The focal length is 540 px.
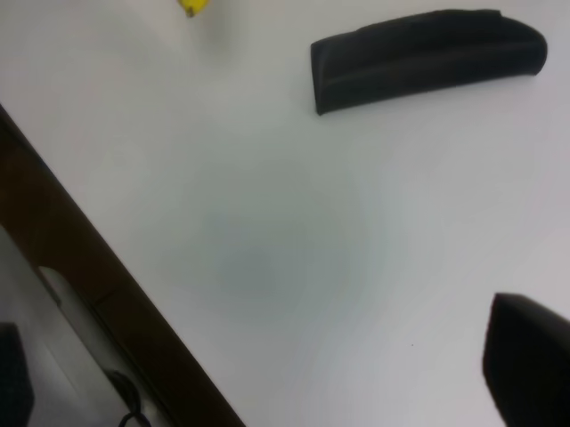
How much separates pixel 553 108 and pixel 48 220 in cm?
39.7

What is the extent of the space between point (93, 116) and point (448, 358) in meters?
0.307

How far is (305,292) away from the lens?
0.360 metres

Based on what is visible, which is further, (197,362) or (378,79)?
(378,79)

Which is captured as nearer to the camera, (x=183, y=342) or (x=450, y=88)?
(x=183, y=342)

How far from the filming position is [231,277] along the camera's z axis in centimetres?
36.6

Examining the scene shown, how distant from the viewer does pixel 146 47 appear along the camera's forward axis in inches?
17.47

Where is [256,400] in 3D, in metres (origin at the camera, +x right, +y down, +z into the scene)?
(-0.021, 0.107, 0.334)

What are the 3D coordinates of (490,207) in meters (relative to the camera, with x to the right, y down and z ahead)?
(0.138, -0.012, 0.381)

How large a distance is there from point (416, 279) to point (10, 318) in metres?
0.349

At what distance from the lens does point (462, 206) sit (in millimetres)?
382

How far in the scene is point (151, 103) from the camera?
42.2 centimetres

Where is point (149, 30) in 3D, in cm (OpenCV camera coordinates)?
(-11.6, -15.9, 45.1)

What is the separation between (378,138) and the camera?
1.331ft

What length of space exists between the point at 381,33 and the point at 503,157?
0.127 metres

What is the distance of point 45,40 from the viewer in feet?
1.473

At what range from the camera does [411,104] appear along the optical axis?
1.367 feet

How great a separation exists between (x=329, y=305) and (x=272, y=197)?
0.088 m

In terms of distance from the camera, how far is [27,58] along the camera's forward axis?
44.2 cm

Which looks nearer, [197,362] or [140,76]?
[197,362]

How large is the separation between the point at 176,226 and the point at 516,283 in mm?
231
